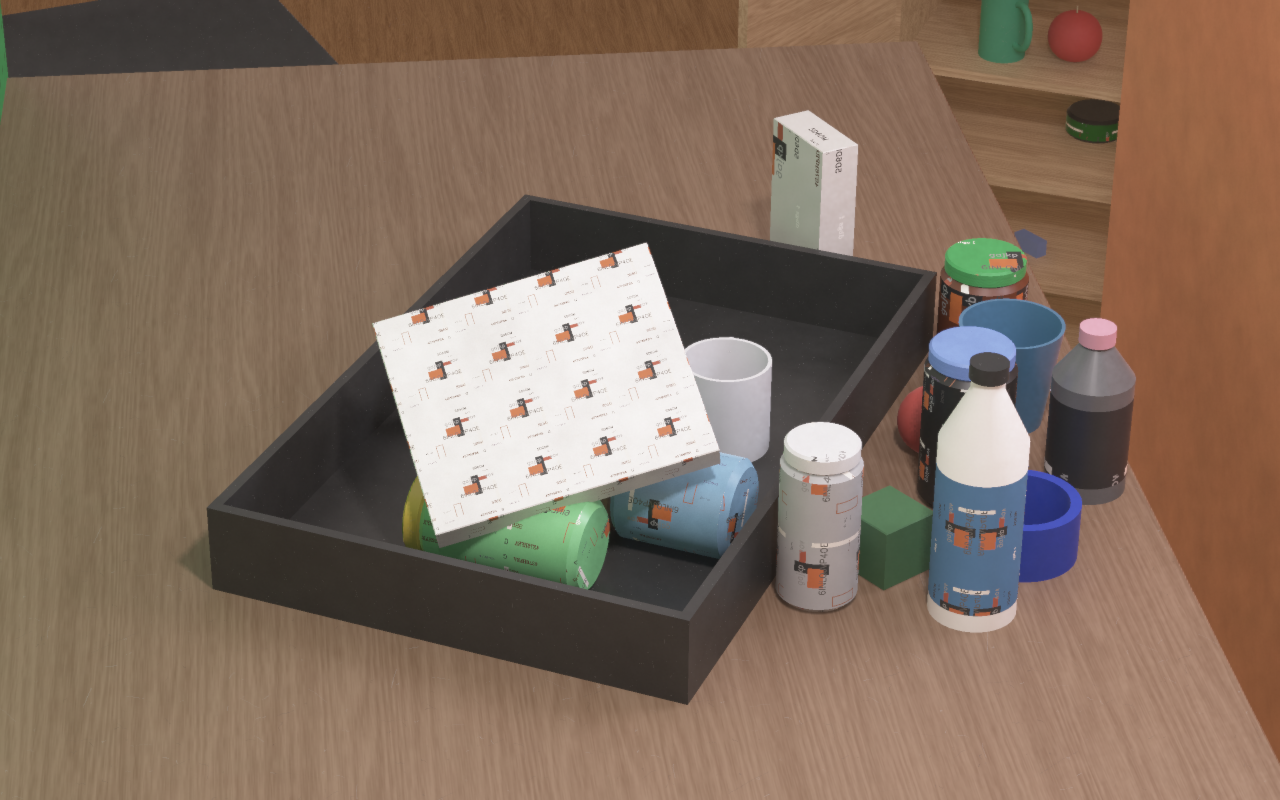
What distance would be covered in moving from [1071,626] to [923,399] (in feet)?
0.769

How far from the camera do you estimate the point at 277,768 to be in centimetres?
219.0

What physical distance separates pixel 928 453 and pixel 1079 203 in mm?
2130

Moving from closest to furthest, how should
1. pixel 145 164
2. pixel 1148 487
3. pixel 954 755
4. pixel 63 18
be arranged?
pixel 954 755, pixel 145 164, pixel 1148 487, pixel 63 18

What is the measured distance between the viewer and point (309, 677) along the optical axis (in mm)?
2288

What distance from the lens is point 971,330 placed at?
2475mm

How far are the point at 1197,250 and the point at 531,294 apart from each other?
1.004 metres

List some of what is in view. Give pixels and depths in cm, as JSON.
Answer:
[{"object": "bottle", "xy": [979, 504], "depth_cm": 229.0}]

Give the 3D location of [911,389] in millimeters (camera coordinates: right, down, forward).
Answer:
(238, -9, 2676)

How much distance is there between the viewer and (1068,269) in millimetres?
4377

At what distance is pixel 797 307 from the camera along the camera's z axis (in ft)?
9.084

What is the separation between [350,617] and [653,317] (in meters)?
0.333

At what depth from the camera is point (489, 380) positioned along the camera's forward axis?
2383mm

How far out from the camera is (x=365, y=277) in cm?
285.2

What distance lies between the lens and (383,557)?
2309 millimetres

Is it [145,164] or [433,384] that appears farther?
[145,164]

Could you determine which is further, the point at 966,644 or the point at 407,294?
the point at 407,294

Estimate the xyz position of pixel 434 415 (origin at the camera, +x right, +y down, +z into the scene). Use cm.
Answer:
(-16.0, 1.2, 237.2)
